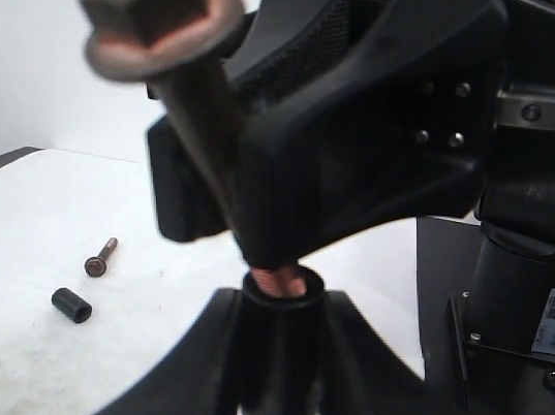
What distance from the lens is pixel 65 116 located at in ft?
2.556

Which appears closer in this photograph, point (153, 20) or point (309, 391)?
point (153, 20)

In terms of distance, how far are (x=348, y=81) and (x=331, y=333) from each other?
0.047 metres

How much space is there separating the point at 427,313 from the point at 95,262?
1.035 ft

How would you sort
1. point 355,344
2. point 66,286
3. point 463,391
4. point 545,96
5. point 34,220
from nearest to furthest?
1. point 355,344
2. point 545,96
3. point 463,391
4. point 66,286
5. point 34,220

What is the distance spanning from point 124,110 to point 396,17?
2.289ft

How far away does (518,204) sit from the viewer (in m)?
0.380

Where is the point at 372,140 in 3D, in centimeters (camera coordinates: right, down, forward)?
(1.9, -1.3, 10.1)

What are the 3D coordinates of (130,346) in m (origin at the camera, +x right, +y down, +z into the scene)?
(-0.114, 0.108, 0.402)

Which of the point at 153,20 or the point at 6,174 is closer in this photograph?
the point at 153,20

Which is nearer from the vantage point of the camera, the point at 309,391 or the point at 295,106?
the point at 295,106

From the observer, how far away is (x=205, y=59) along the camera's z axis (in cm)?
7.0

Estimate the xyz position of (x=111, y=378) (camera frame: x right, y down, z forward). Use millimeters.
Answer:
(-118, 121, 368)

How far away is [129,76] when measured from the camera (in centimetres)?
7.1

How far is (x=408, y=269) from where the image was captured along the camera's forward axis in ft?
1.830

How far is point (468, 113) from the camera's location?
11.7 centimetres

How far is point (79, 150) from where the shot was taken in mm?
800

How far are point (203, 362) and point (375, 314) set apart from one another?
1.335 feet

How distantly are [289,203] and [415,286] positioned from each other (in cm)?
47.1

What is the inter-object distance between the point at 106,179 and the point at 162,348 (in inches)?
15.30

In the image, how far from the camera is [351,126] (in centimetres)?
9.2

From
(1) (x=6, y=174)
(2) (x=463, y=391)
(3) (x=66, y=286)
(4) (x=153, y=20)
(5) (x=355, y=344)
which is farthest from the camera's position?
(1) (x=6, y=174)

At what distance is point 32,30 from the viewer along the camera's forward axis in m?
0.730
